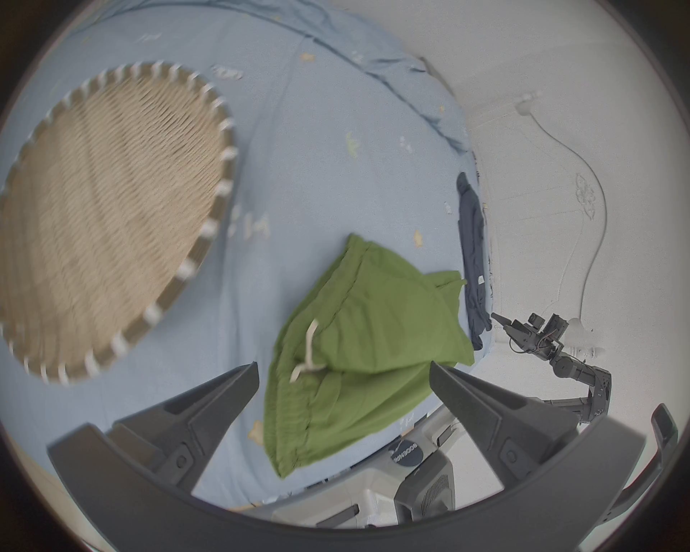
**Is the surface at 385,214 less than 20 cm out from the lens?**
Nope

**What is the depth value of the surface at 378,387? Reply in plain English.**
About 22 cm.

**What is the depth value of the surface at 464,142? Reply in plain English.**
61 cm, roughly.

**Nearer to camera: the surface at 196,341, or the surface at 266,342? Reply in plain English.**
That would be the surface at 196,341.

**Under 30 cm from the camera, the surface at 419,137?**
Nope

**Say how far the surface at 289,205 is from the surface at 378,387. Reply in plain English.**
Around 26 cm.

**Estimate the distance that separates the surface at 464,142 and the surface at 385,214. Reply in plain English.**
I'd say 71 cm.

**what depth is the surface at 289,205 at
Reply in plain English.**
21 cm or so.

